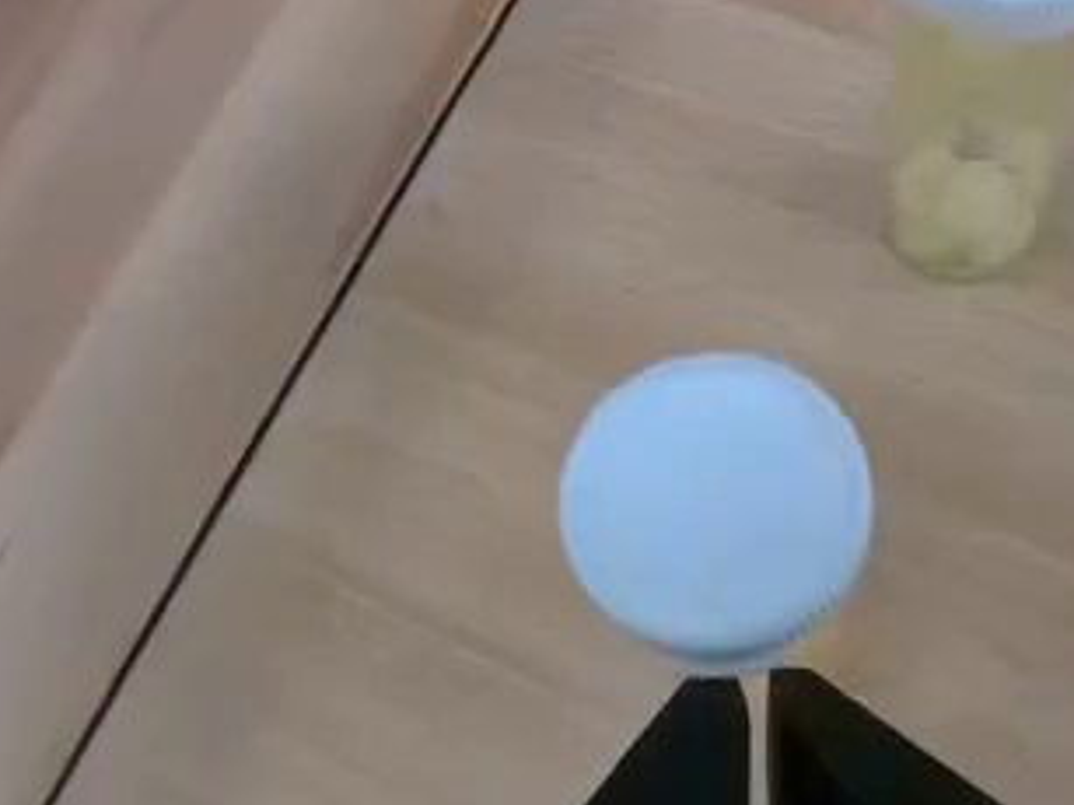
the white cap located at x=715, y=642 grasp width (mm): 27
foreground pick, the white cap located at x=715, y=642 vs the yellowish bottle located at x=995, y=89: white cap
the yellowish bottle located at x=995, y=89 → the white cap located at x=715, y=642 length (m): 0.07
